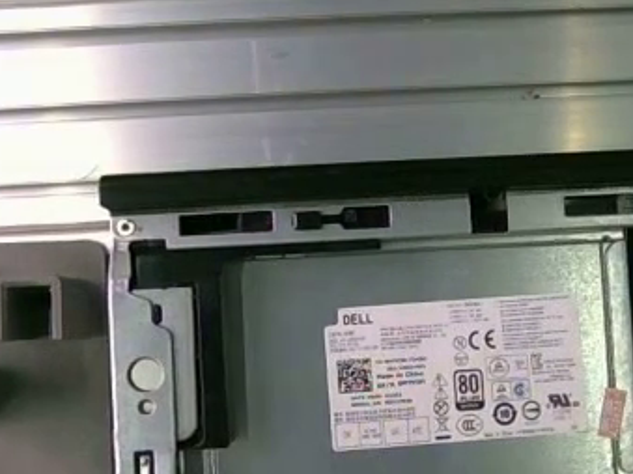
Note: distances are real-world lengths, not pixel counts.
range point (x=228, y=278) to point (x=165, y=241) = 2.1 centimeters
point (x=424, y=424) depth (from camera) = 21.7 centimeters
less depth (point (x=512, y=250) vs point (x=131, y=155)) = point (x=512, y=250)
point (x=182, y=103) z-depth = 38.9 centimeters
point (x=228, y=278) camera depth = 21.7 centimeters
